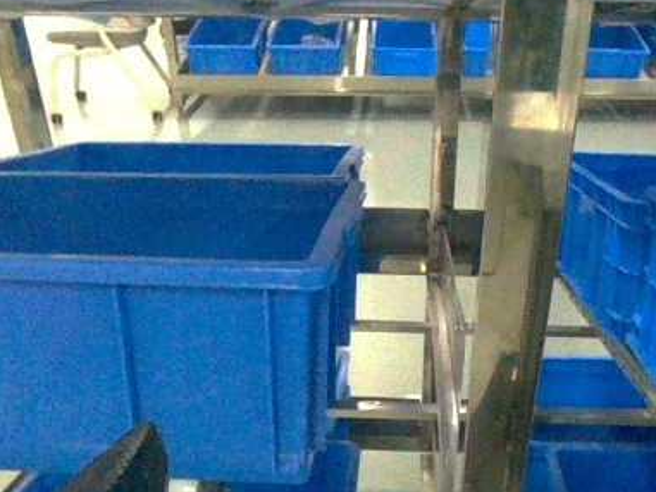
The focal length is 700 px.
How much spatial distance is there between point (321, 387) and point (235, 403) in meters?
0.062

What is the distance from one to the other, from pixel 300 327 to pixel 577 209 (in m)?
0.573

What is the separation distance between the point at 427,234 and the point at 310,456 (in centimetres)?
66.5

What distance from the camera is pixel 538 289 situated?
33.7 cm

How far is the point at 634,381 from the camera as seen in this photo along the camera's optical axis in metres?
0.652

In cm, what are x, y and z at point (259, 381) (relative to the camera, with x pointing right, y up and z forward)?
(-4.6, -9.2, 47.3)

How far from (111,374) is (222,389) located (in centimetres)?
7.7

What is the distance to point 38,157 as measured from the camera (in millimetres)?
1030

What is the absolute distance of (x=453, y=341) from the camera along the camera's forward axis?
0.761 meters

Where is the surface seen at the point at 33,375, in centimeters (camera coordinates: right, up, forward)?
(-20.2, -9.1, 49.6)

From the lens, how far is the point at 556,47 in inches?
11.17

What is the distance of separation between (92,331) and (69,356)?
28 millimetres

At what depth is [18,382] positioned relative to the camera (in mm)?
500

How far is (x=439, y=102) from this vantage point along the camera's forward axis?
3.432 ft

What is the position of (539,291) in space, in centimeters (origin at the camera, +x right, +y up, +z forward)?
(10.5, -2.3, 33.7)

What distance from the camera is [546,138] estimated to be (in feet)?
0.994

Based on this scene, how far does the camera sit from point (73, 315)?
1.560ft
